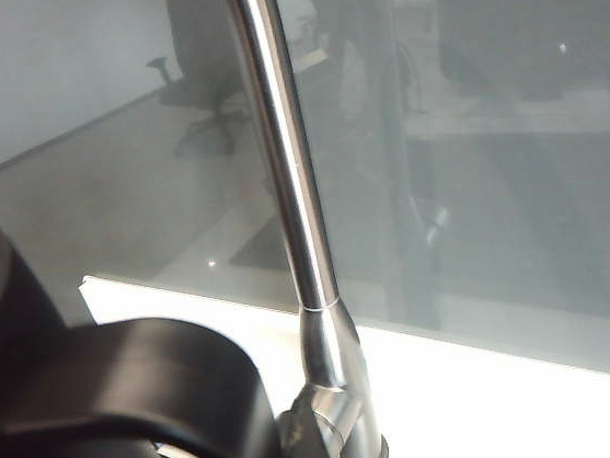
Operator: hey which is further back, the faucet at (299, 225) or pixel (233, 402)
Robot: the faucet at (299, 225)
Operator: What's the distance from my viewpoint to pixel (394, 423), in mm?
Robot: approx. 379 millimetres
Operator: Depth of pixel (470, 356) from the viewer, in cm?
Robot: approx. 35.1 centimetres
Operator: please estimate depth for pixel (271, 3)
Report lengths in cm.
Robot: approx. 21.5 centimetres
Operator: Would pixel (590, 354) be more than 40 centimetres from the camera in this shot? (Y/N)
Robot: N
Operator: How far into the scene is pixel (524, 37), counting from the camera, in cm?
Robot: approx. 23.5 centimetres
